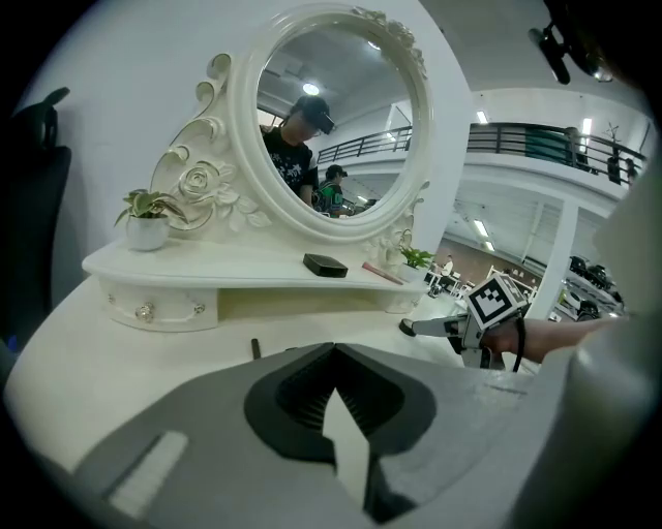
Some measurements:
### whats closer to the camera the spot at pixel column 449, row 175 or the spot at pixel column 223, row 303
spot at pixel column 223, row 303

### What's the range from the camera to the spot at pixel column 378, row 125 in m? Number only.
3.352

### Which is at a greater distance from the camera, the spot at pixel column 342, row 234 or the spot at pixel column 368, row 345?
spot at pixel column 342, row 234

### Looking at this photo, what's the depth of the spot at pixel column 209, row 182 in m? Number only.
0.179

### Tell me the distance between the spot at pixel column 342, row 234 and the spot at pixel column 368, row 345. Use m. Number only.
0.236

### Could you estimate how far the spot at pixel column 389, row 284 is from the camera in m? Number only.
0.344

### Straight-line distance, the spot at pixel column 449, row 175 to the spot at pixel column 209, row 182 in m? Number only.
0.811

